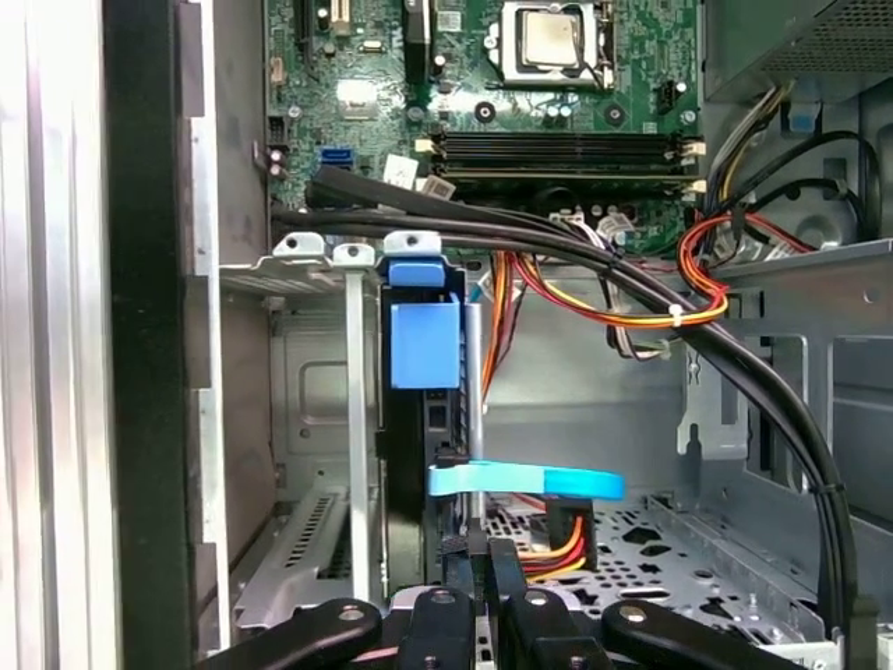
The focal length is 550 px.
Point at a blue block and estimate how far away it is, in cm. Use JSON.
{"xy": [423, 327], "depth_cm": 16.9}
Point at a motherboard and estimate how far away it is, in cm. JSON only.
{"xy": [544, 105], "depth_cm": 31.0}
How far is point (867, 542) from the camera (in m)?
0.204
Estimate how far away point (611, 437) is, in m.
0.333
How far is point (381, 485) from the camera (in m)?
0.175
